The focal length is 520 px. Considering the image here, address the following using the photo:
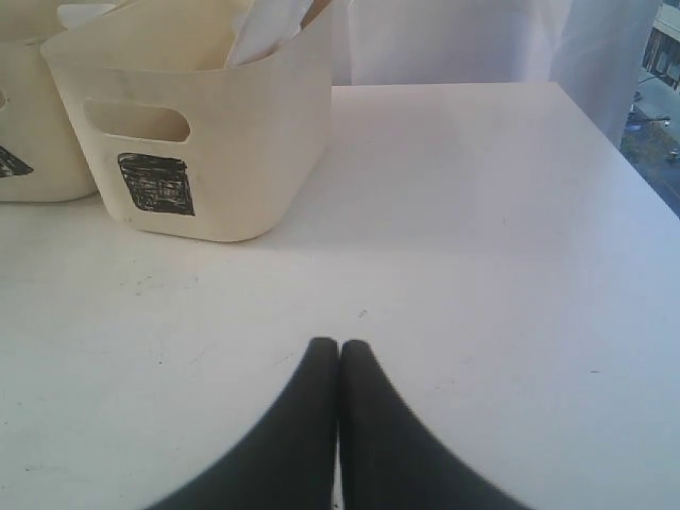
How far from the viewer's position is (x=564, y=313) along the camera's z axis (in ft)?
1.086

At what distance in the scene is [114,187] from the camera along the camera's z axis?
39.1 cm

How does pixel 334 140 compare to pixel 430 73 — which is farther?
pixel 430 73

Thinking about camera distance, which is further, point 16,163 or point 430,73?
point 430,73

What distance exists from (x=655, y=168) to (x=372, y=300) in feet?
6.836

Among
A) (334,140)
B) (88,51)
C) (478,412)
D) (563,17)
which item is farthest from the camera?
(563,17)

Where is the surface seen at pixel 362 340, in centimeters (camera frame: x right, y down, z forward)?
(1.5, 6.5, 31.9)

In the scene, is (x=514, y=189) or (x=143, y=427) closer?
(x=143, y=427)

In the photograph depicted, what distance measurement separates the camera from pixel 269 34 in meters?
0.323

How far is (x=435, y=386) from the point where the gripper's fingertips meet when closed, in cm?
18.4

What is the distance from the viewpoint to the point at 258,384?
0.295m

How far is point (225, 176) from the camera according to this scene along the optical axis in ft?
1.192

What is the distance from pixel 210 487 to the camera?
6.2 cm

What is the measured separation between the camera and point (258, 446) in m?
0.073

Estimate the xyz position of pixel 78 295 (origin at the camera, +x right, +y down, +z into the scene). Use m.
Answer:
(-0.181, 0.043, 0.366)

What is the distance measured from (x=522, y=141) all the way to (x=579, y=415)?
1.104 ft

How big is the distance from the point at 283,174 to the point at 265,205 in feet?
0.097

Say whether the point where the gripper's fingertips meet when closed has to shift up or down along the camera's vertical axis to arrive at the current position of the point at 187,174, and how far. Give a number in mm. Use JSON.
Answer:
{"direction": "up", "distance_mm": 73}

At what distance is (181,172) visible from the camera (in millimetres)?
362

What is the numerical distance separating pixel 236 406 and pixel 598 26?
72.7 cm

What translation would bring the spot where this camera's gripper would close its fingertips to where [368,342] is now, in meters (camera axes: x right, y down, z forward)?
(0.018, 0.034, 0.197)

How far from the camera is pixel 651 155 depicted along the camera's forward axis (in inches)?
83.35

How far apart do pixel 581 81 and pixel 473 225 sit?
49.5 centimetres

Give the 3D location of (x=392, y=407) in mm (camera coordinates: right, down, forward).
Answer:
(9, 29, 87)

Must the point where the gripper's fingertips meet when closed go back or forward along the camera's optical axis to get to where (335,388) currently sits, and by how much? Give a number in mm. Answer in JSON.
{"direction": "back", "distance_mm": 28}

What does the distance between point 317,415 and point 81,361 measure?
28.1cm

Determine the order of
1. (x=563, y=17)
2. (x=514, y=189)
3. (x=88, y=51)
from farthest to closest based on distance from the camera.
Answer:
(x=563, y=17)
(x=514, y=189)
(x=88, y=51)
